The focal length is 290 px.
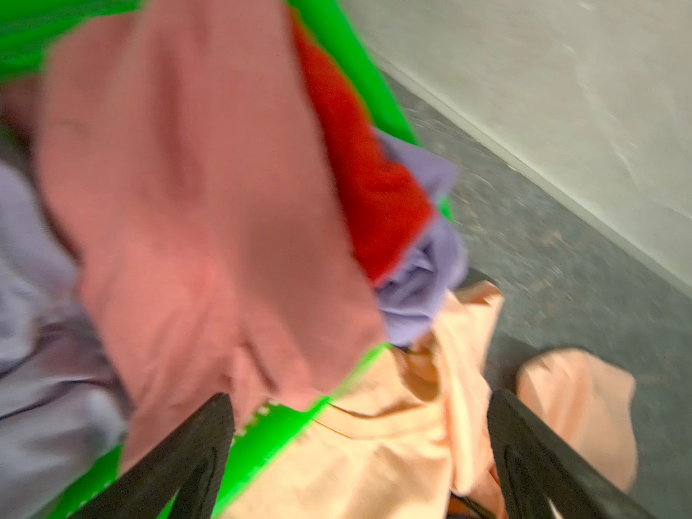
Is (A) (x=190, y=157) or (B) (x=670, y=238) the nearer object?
(A) (x=190, y=157)

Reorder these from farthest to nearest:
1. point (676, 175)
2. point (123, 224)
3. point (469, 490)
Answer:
point (676, 175), point (469, 490), point (123, 224)

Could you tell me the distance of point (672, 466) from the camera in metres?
0.40

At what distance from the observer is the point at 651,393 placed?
0.41 metres

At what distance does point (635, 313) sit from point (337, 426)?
0.47 meters

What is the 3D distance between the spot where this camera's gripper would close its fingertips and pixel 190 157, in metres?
0.15

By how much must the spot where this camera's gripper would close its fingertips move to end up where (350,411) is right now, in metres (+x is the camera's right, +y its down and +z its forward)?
(0.000, 0.083, 0.177)

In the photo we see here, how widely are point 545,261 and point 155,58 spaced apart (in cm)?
43.1

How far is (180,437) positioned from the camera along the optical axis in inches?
3.01

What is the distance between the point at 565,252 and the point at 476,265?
0.16 metres

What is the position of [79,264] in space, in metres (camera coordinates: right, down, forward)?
(-0.154, 0.002, 0.178)

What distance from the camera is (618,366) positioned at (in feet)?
1.28

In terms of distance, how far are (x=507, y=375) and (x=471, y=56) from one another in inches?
13.22

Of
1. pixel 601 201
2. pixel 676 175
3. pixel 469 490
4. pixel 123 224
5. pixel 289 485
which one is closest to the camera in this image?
pixel 123 224

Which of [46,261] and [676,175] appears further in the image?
[676,175]

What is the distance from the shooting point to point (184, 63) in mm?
165

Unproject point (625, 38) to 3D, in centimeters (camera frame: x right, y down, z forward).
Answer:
(24.6, -18.2, 23.6)

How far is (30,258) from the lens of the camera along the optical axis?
170 millimetres

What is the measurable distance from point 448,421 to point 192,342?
9.34 inches

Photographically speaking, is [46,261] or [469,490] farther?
[469,490]

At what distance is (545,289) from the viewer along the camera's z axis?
0.36 m

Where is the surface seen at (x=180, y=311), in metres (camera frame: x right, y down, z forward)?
(-0.094, 0.028, 0.173)

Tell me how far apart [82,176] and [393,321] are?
195mm

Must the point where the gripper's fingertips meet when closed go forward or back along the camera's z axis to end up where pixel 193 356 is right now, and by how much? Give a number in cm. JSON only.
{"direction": "forward", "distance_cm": 8.1}

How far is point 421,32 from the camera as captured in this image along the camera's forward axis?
305mm

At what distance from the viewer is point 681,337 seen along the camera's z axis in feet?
1.46

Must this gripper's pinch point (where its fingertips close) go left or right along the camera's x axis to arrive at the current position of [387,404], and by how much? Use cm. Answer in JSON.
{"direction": "right", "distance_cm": 3.6}
